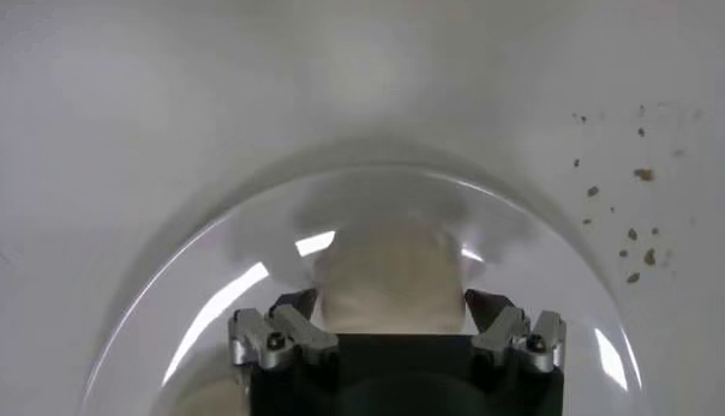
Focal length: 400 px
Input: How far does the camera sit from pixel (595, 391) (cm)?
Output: 23.7 centimetres
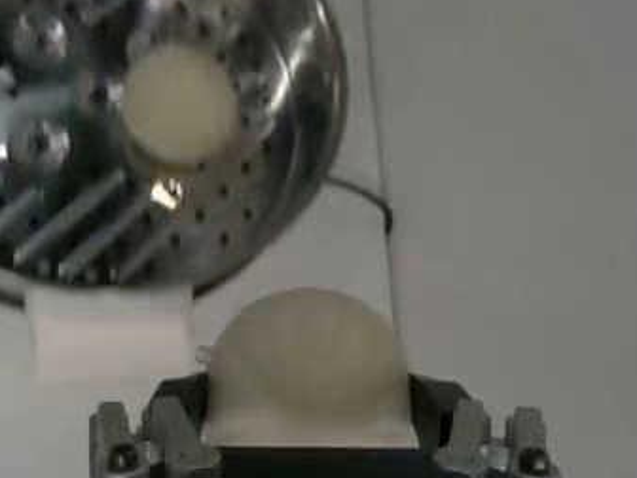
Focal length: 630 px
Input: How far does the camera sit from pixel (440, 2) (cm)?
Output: 72.8 centimetres
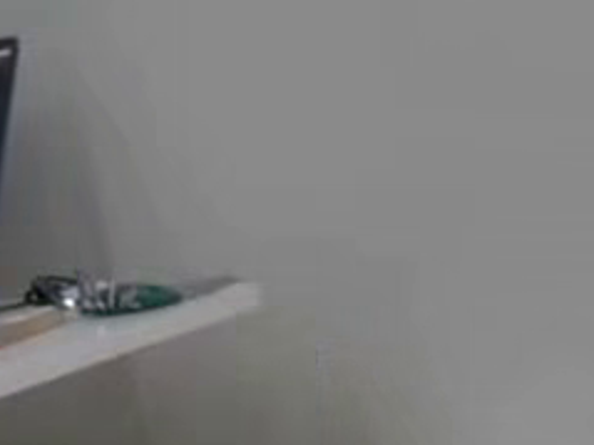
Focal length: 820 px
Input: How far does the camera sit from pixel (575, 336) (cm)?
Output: 68.5 centimetres
